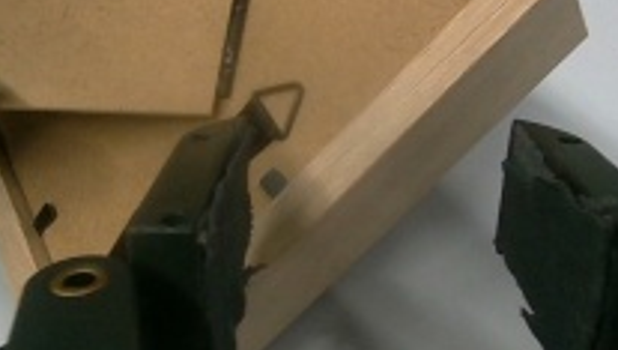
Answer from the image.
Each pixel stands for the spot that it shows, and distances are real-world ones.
measured distance the spot at (174,198) to the spot at (565,145) = 55 mm
measured distance the spot at (580,327) to the spot at (61,133) = 118 mm
measured distance the spot at (64,207) to the spot at (10,19) = 41 mm
the spot at (565,145) camera range = 91 mm
measured depth of the spot at (10,19) = 130 mm
